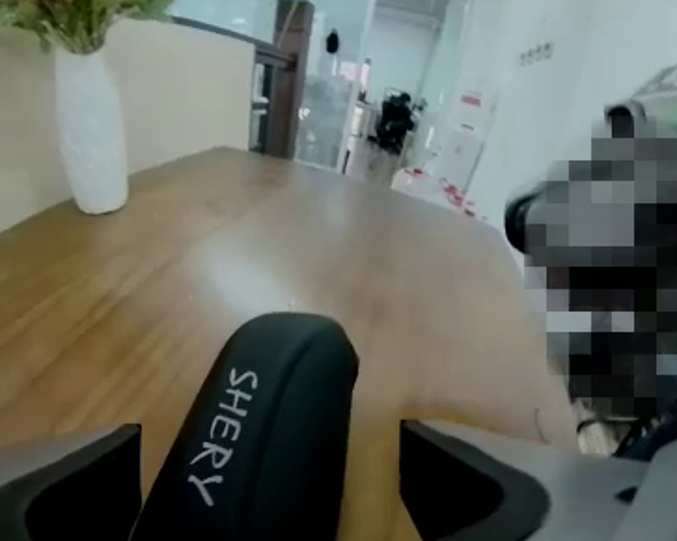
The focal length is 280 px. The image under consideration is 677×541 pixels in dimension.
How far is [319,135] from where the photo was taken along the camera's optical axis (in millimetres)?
3153

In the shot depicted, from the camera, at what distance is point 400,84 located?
3.86 metres

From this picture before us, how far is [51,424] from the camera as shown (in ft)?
0.29

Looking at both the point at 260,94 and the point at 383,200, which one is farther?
the point at 260,94

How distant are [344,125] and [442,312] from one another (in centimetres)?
327.0

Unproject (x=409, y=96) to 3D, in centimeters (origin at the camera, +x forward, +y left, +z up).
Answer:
(392.4, -112.9, 258.1)

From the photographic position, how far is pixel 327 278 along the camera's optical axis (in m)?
0.26

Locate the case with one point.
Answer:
(248, 502)

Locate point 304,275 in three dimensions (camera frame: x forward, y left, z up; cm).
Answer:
(25.4, 3.0, -0.4)

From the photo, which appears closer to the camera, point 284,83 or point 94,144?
point 94,144

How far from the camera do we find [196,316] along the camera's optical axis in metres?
0.18

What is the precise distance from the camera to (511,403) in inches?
7.68

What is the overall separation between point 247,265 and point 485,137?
81.98 inches

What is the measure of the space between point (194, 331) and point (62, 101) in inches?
10.47

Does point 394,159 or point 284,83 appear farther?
point 394,159

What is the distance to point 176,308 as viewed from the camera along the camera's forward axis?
18.1 cm

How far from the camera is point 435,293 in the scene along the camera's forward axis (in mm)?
286

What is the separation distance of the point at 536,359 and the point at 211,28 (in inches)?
31.01
